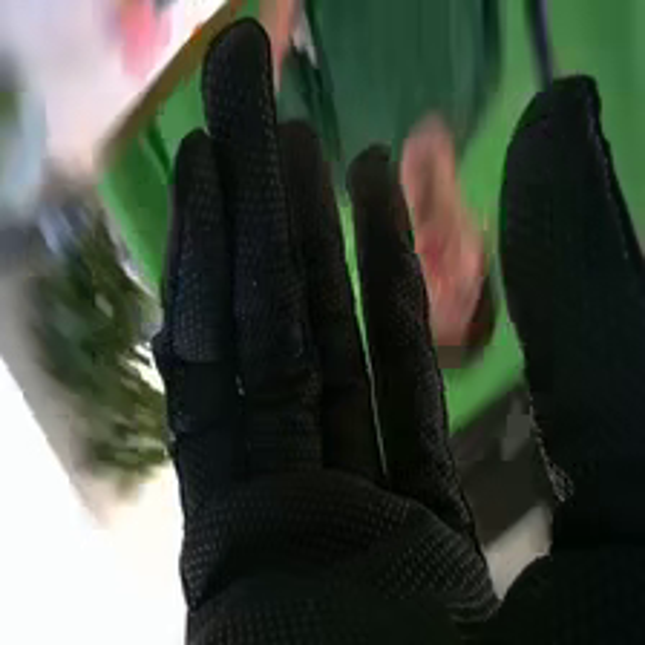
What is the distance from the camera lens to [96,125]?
294 mm

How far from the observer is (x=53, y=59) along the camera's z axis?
20.7 cm

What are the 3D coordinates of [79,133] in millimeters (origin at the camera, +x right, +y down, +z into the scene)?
(-219, -93, 286)

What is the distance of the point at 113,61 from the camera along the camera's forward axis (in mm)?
254

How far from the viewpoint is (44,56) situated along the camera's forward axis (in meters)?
0.202

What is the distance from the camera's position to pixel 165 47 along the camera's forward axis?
292 mm

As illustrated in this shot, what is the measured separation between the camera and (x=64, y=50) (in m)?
0.210

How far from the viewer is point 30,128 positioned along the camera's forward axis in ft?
0.613

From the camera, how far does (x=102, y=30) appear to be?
0.221 m

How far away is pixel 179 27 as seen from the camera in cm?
28.6
